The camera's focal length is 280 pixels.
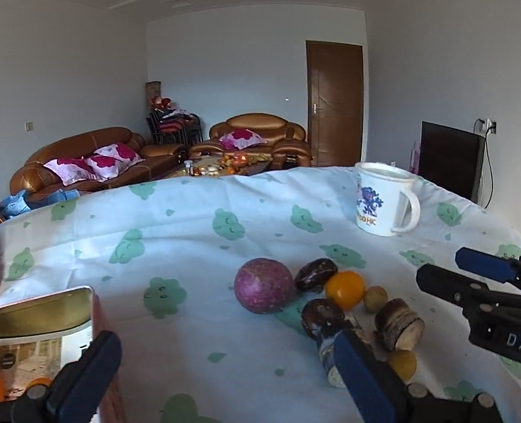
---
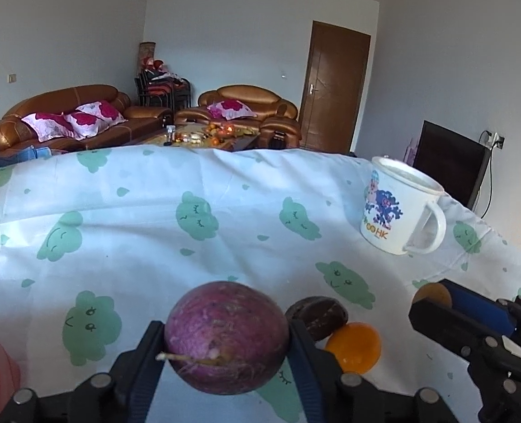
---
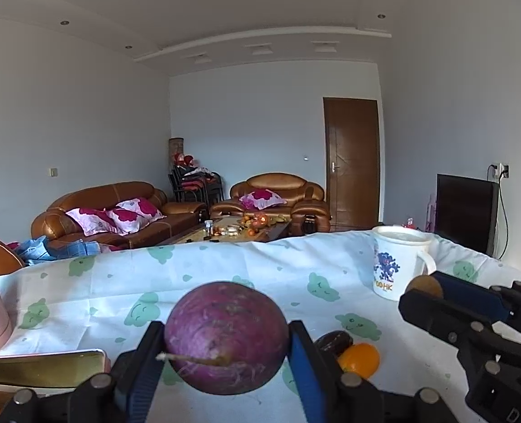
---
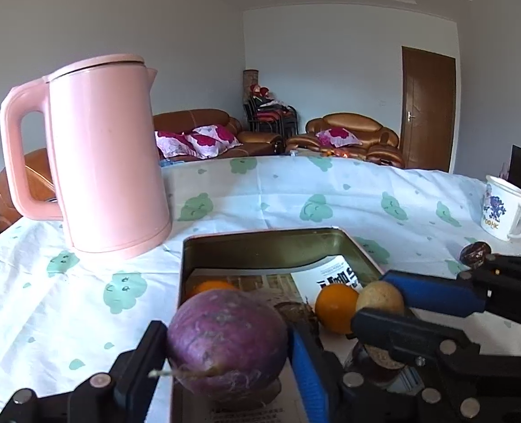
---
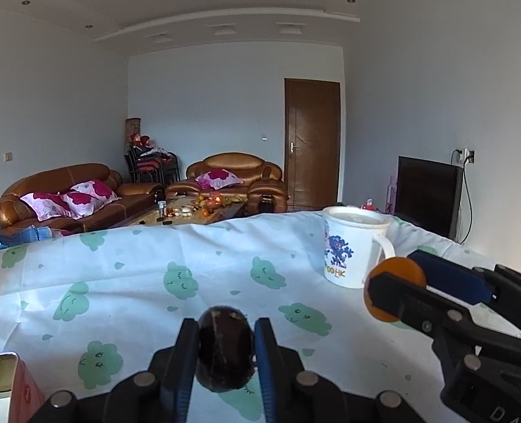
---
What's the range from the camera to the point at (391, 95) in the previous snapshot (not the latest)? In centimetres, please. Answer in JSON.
{"result_cm": 364.1}

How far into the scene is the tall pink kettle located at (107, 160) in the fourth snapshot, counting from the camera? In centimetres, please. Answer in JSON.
{"result_cm": 25.4}

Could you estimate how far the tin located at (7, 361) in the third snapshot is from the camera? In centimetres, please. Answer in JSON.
{"result_cm": 14.1}

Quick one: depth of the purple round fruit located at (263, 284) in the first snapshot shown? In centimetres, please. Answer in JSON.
{"result_cm": 21.7}

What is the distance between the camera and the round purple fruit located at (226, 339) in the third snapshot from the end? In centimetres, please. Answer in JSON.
{"result_cm": 8.5}

